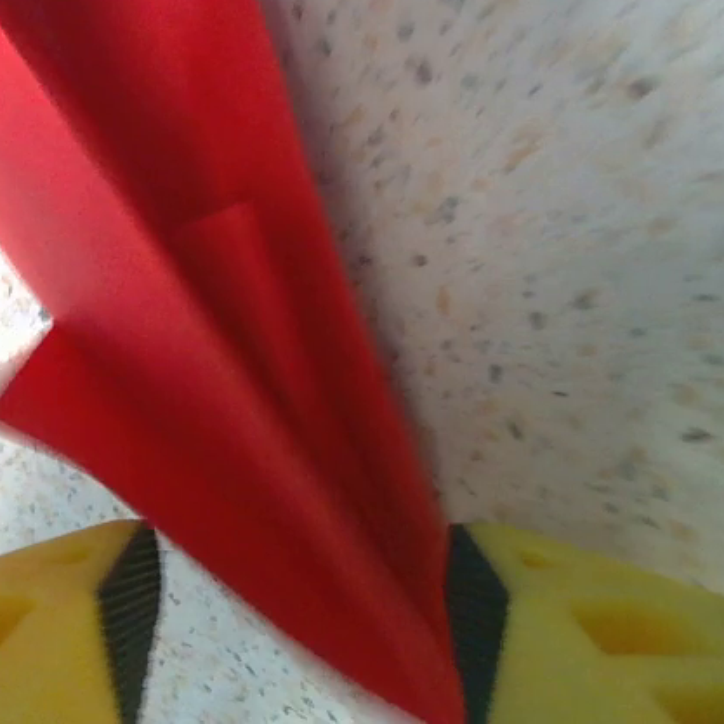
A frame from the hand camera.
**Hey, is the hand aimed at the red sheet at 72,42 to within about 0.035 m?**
no

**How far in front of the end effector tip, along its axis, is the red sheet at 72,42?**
5.2 cm ahead.

